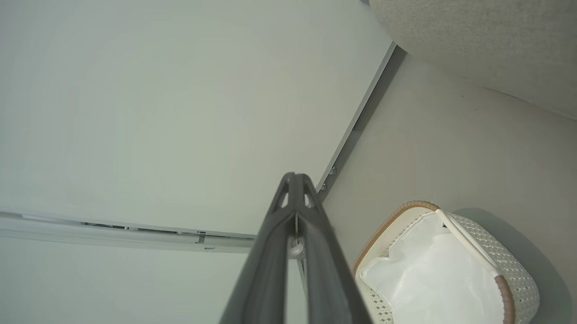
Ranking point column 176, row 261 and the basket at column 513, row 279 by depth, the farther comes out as point column 176, row 261.
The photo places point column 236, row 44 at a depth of 59.6 cm.
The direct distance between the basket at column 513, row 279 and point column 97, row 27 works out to 95.0 cm.
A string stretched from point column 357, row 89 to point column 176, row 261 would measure 88.8 cm.
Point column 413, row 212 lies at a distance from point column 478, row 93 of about 31.7 cm.
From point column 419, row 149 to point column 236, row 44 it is 58.0 cm.
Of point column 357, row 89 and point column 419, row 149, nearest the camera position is point column 419, row 149.
